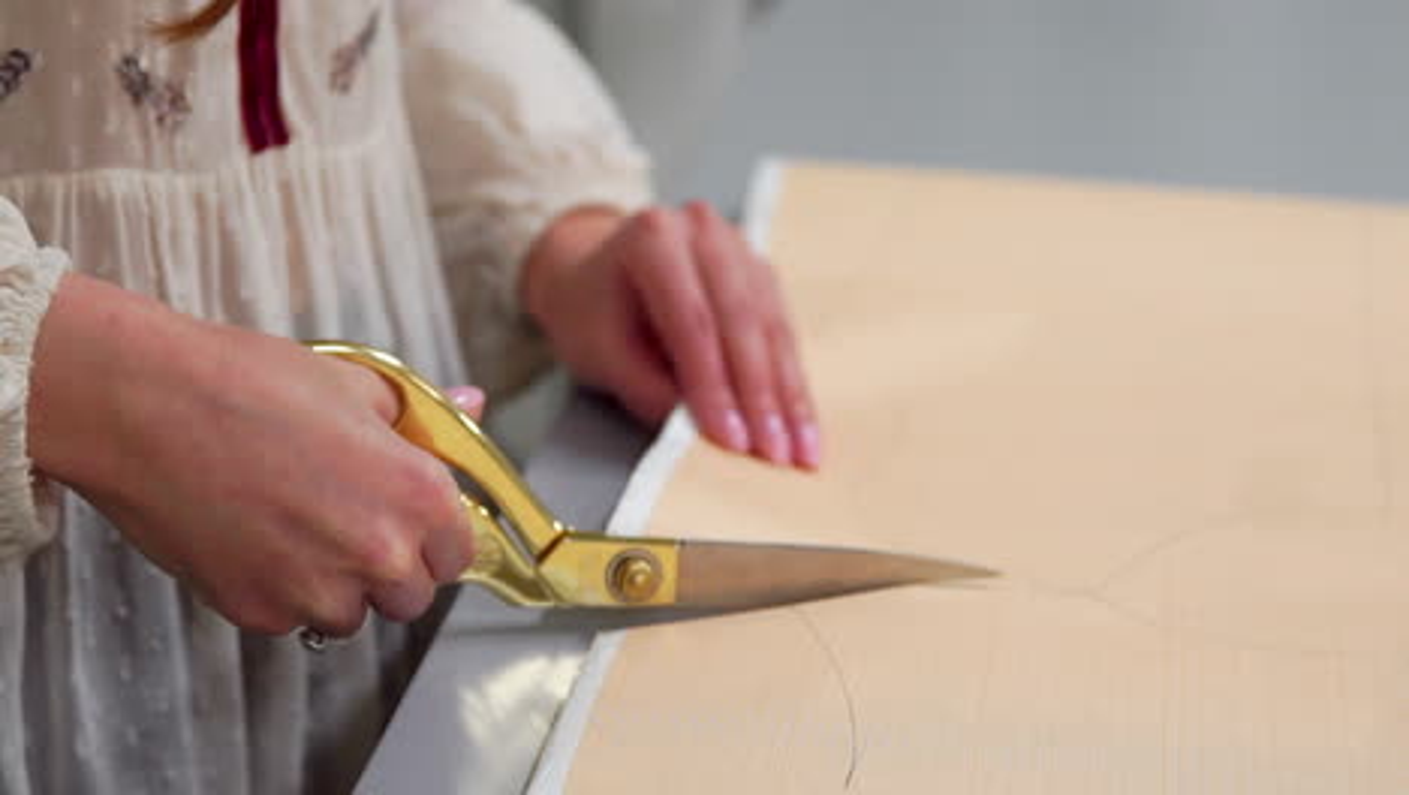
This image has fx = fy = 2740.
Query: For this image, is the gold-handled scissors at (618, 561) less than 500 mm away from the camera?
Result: no
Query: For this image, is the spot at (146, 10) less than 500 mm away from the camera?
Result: no
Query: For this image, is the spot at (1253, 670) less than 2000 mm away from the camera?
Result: yes
